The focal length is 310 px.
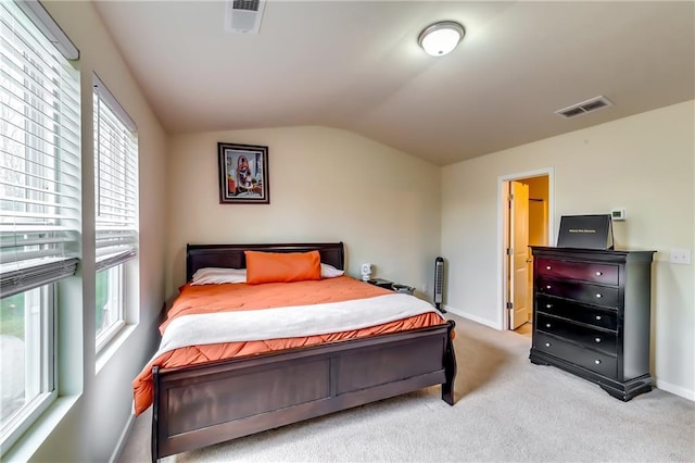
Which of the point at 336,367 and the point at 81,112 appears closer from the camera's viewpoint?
the point at 81,112

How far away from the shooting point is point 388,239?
15.3 feet

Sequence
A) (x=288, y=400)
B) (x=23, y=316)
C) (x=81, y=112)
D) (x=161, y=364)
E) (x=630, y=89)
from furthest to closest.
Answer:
(x=630, y=89) > (x=288, y=400) > (x=161, y=364) > (x=81, y=112) > (x=23, y=316)

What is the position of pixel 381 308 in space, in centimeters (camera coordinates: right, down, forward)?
(25, 56, 228)

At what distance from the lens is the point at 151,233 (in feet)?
9.00

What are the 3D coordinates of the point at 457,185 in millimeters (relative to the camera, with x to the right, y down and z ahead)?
(1682, -704, 4738)

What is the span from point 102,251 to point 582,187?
403cm

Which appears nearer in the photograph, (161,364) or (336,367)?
(161,364)

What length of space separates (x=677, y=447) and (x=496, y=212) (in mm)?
2675

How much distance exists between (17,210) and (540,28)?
2.78 m

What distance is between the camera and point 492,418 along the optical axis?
2191 millimetres

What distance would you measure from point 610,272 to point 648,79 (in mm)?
1472

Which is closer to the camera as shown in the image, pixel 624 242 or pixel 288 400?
pixel 288 400

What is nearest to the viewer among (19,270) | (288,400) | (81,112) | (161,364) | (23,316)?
(19,270)

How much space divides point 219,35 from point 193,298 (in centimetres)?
191

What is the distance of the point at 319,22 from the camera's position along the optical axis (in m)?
1.83

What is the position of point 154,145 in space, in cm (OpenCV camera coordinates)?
(-179, -80, 288)

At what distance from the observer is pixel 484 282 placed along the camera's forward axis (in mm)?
4270

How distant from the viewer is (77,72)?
1.34 m

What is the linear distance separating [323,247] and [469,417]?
2.53 meters

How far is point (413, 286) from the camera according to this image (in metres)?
4.83

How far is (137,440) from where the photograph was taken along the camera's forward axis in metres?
1.96

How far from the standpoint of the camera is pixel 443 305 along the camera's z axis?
496 centimetres
